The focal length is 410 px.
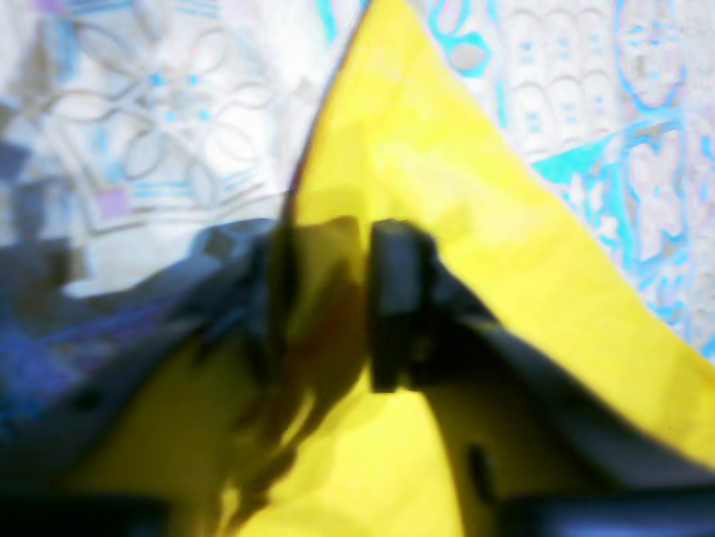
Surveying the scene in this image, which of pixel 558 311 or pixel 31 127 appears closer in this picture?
pixel 31 127

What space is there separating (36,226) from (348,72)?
0.094 m

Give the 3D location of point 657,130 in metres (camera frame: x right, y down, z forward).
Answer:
(0.170, -0.079, 0.235)

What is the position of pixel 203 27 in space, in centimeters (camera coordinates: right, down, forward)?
(-4.0, -6.2, 10.4)

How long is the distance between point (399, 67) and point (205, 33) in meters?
0.062

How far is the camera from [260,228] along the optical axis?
115mm

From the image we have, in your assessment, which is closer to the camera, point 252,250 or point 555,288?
point 252,250

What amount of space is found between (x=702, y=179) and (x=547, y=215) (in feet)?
0.589

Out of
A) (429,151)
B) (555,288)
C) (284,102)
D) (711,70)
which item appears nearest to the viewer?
(284,102)

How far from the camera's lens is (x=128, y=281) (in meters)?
0.099

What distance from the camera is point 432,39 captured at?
0.475 feet

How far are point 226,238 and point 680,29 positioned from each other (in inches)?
11.67

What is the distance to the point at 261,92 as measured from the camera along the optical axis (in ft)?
0.370

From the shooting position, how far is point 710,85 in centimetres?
27.3

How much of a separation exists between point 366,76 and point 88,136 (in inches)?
3.18

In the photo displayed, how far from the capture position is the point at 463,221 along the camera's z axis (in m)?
0.155

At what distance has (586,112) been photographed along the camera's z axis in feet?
0.643

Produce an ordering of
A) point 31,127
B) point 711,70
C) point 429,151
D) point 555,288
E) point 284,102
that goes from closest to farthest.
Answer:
point 31,127 < point 284,102 < point 429,151 < point 555,288 < point 711,70

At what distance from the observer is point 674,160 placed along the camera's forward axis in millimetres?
251

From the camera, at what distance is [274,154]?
116mm

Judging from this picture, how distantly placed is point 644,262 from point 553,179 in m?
0.102

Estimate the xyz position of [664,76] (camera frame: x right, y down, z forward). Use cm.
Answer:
(17.6, -11.0, 23.7)

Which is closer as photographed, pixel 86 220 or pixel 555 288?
pixel 86 220
